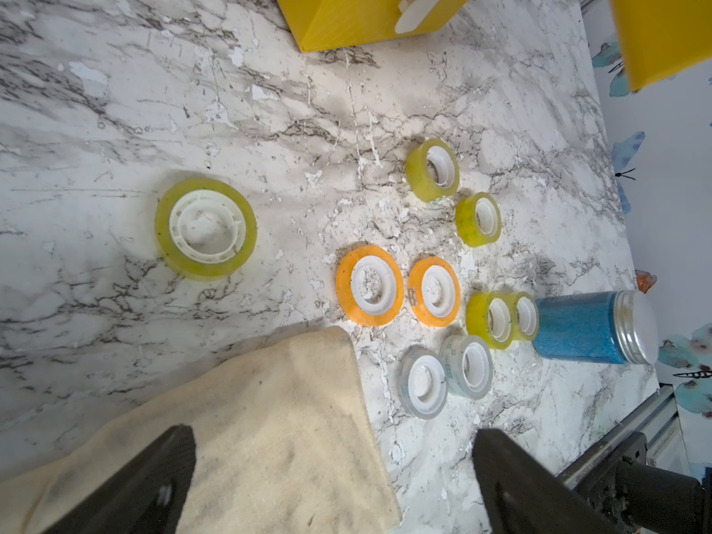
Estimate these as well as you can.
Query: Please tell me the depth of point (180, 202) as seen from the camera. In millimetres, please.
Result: Around 143mm.
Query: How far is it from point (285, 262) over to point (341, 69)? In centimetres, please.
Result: They're about 15.8cm apart.
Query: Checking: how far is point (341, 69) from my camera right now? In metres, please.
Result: Maybe 0.240m.
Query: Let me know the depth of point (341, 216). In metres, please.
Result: Approximately 0.217m.
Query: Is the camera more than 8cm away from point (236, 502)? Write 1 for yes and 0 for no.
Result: 1
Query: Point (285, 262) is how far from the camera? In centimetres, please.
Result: Looks like 18.6cm.
